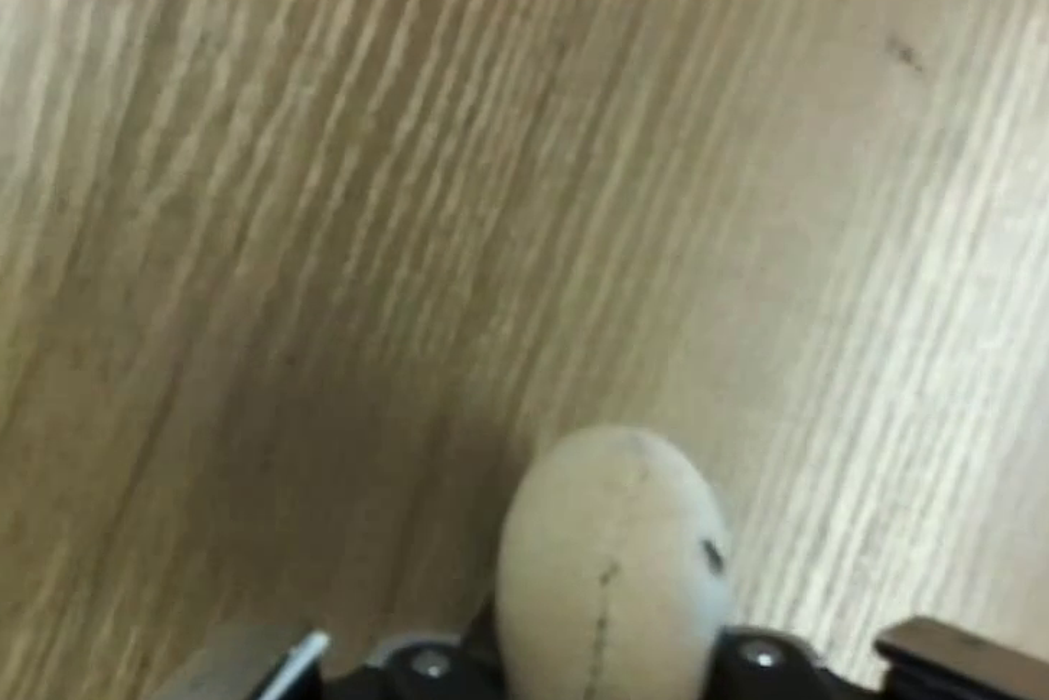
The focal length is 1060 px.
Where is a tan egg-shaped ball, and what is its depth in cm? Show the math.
Pixel: (615, 556)
Opposite edges: (494, 620), (717, 644)
Size in pixels = sqrt((717 - 494)^2 + (644 - 620)^2) = 224 px
Physical size: about 2.8 cm
Depth = focal length * physical size / size in pixels = 1060 * 2.8 / 224 = 13.2 cm
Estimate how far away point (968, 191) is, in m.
0.187
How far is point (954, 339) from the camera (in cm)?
19.4
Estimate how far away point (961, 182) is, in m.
0.186
